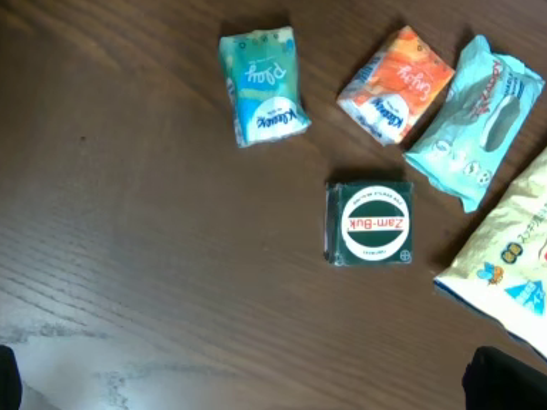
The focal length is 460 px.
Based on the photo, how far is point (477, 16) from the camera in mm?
393

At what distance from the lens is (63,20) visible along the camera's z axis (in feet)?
1.010

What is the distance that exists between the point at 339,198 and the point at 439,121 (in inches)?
3.98

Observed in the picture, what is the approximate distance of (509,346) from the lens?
0.418 m

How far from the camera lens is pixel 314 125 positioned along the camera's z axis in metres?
0.360

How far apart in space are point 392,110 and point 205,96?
0.135 m

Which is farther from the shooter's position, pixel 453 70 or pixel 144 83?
pixel 453 70

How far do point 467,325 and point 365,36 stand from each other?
0.256 meters

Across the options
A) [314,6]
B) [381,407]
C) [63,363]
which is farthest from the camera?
[381,407]

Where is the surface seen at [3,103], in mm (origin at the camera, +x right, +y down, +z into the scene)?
(-184, -69, 301)

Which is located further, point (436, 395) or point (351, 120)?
point (436, 395)

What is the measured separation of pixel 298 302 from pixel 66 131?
21.3 centimetres

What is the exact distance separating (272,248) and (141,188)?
4.25 inches

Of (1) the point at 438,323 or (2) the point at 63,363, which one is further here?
(1) the point at 438,323

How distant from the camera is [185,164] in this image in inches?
13.20

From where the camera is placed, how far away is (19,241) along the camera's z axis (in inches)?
12.10

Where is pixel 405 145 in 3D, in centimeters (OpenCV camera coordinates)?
(10.4, -4.7, 38.1)

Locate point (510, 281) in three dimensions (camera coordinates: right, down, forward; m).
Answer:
(0.176, 0.057, 0.356)

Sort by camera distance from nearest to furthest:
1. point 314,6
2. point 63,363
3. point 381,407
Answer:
point 63,363
point 314,6
point 381,407

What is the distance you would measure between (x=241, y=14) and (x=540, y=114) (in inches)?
10.62

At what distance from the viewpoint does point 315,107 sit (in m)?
0.359

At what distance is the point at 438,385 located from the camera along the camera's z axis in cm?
40.1

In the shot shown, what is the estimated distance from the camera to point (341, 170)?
367 millimetres
